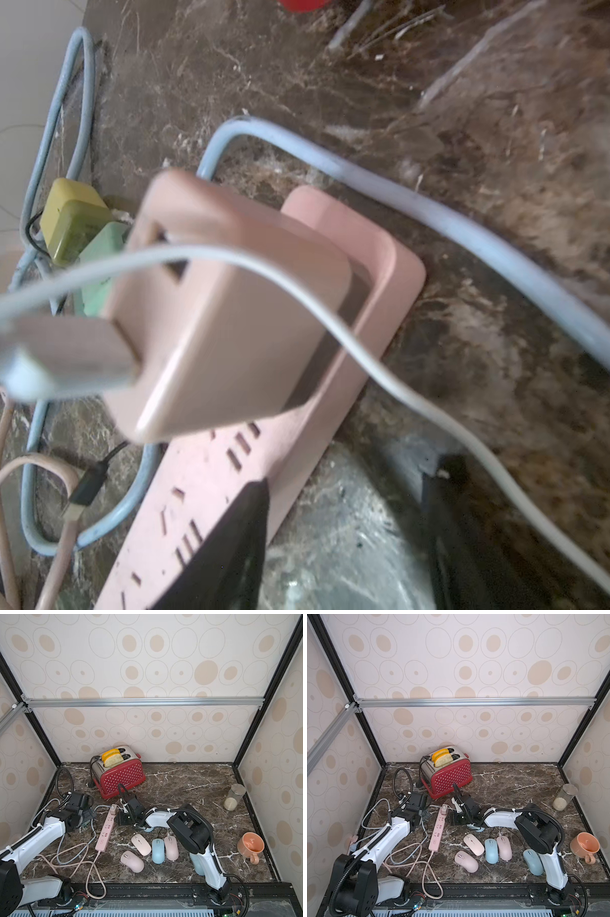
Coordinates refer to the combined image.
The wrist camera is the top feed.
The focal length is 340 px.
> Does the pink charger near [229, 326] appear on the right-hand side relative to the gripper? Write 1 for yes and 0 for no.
0
